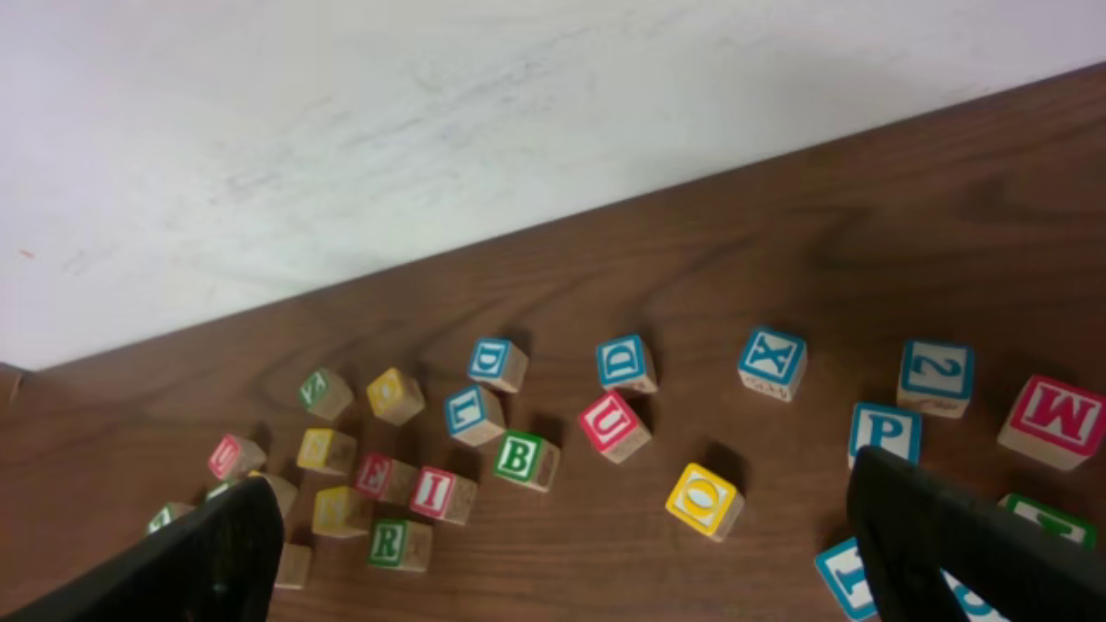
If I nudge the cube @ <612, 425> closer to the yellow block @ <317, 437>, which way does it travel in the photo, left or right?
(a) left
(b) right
(a) left
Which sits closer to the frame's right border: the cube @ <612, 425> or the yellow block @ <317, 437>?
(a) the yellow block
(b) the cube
(b) the cube
